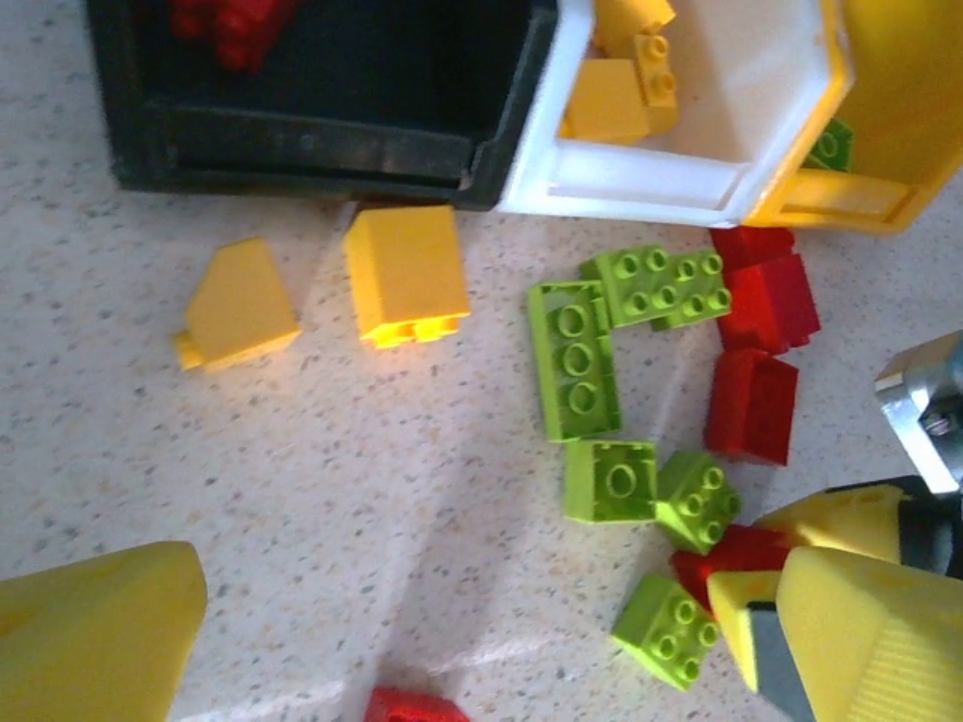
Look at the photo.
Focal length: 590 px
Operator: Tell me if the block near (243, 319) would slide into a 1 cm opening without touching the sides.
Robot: No
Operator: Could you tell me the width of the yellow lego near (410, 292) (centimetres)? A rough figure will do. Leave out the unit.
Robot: 4
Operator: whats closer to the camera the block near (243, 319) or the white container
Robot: block
